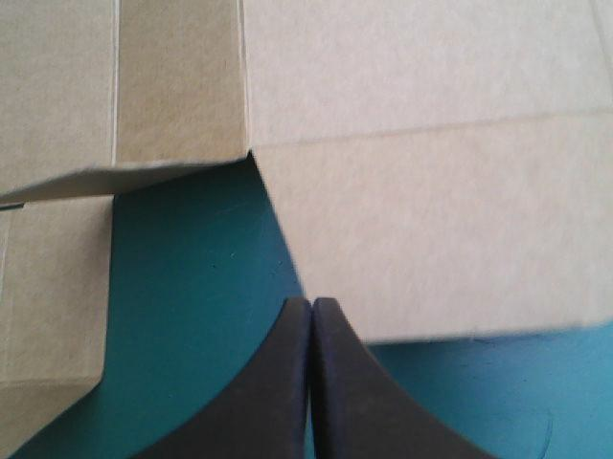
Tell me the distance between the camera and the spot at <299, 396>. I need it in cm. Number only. 7.6
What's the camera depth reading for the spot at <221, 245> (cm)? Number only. 26.1
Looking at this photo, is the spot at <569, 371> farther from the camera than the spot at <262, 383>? Yes.
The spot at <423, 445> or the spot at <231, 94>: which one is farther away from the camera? spot at <231, 94>
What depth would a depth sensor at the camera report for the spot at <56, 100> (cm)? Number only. 30.7
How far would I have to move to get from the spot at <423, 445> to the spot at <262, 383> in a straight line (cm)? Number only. 2.8
